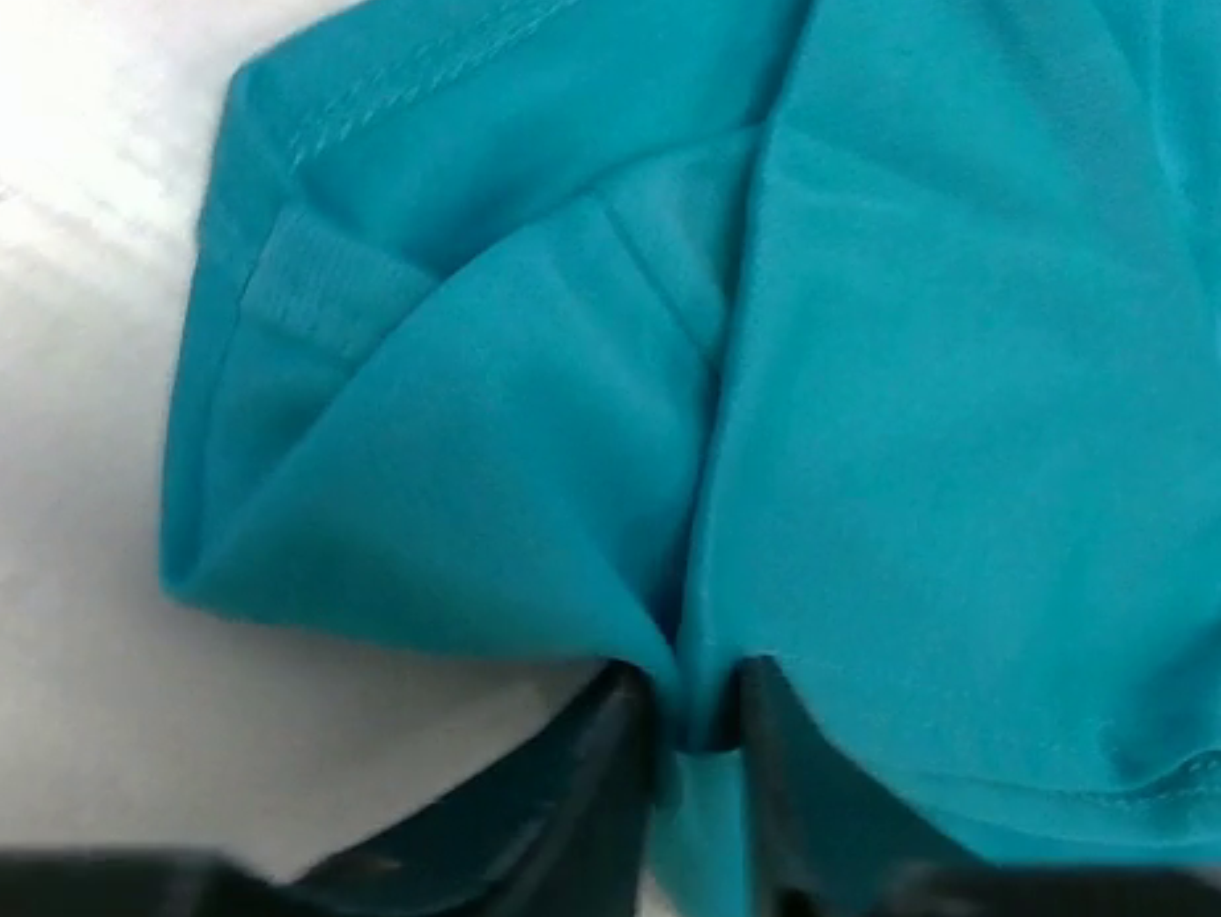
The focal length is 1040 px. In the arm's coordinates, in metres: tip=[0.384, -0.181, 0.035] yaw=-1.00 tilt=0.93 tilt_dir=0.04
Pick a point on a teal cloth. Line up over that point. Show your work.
Teal cloth: pixel (894, 307)
Spot straight below the gripper: (677, 661)
Error right in the image ≈ 0.042 m
Error up in the image ≈ 0.054 m
Image right, in the arm's axes = (cos(yaw), sin(yaw)) = (cos(-1.00), sin(-1.00)) = (0.540, -0.841)
Image up, in the arm's axes = (-sin(yaw), cos(yaw)) = (0.841, 0.540)
Move = error right * image right + error up * image up = 0.042 * (0.540, -0.841) + 0.054 * (0.841, 0.540) = (0.068, -0.006) m
Goal = tip + move = (0.384, -0.181) + (0.068, -0.006) = (0.452, -0.187) m
Length of the move = sqrt(0.068^2 + (-0.006)^2) = 0.068 m
Already lined up (within 0.02 m)? 0.068 >= 0.02, so no
